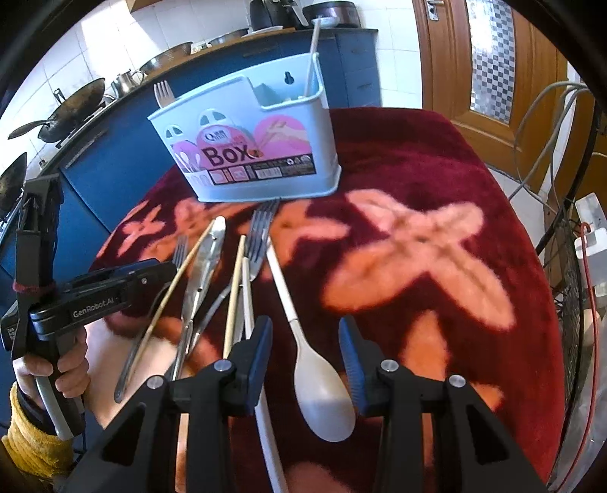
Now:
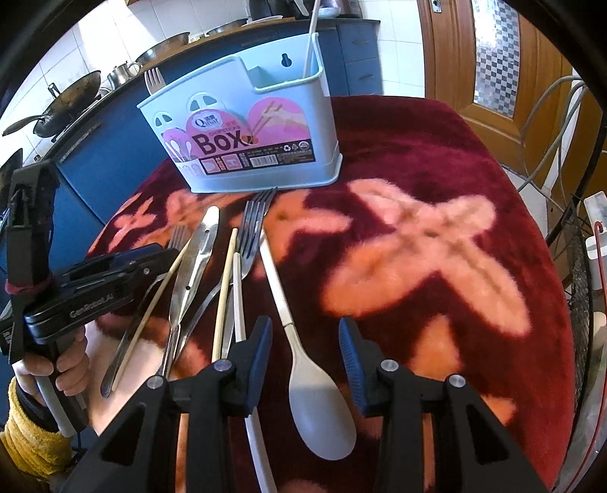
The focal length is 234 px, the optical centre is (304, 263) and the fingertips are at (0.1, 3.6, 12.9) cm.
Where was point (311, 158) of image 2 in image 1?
[312, 170]
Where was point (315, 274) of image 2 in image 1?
[316, 277]
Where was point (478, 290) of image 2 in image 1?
[464, 289]
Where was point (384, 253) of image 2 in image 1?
[379, 257]
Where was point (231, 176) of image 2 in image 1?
[238, 187]
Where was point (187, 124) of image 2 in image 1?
[197, 138]
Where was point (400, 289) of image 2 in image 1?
[393, 289]
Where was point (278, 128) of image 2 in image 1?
[282, 143]
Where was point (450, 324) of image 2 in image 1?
[438, 319]
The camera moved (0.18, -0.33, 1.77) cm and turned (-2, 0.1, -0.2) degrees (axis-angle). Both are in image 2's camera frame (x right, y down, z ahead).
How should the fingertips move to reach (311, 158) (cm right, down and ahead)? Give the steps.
In image 1: (312, 170)
Lens distortion: small
Corrected for the turn = (312, 170) rotated by (2, -0.1, 0.2) degrees = (312, 160)
Disparity in y = 160 - 158 = 2 px, too small to triangulate
Estimated depth ~ 19.3 cm
Right of the camera ~ 0.7 cm
Down from the camera ~ -9.4 cm
From the fingertips = (right, down, depth) - fingertips = (0.7, -9.4, 19.3) - (0.1, 3.6, 12.9) = (0.6, -13.0, 6.4) cm
Would closing now pinch that exact spot? no
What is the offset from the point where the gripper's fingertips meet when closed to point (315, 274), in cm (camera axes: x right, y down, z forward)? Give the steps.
In image 1: (316, 277)
Lens distortion: small
Corrected for the turn = (316, 277) rotated by (2, -0.1, 0.2) degrees = (316, 269)
Disparity in y = 269 - 274 = -5 px, too small to triangulate
Estimated depth ~ 14.9 cm
Right of the camera = (x - centre x) * depth / focal length = (315 - 304) * 14.9 / 234 = 0.7 cm
Down from the camera = (y - centre y) * depth / focal length = (274 - 263) * 14.9 / 234 = 0.7 cm
From the fingertips = (right, down, depth) - fingertips = (0.7, 0.7, 14.9) - (0.1, 3.6, 12.9) = (0.6, -2.9, 2.0) cm
Would closing now pinch that exact spot? no
